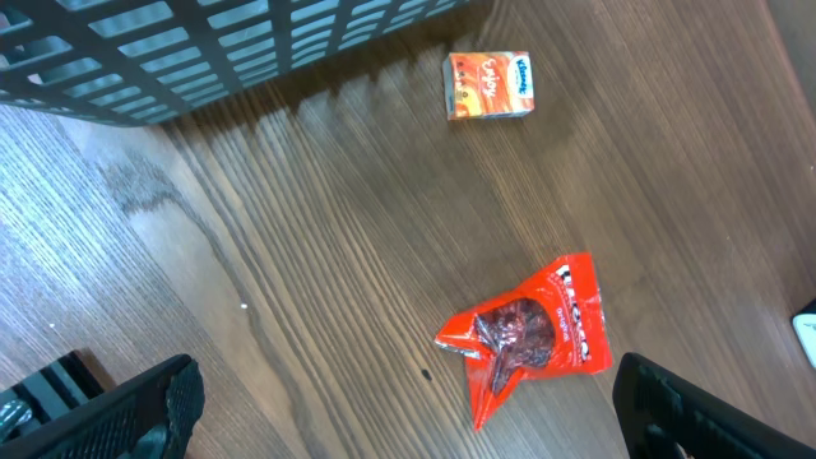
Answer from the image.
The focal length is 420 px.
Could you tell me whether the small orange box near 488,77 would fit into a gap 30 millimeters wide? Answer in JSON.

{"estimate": false}

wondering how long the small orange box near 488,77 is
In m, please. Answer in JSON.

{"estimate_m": 0.076}

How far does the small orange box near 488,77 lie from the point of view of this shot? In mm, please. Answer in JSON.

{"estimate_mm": 346}

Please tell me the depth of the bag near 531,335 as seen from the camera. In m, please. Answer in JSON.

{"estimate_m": 0.340}

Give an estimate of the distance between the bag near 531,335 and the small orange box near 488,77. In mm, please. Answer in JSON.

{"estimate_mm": 218}

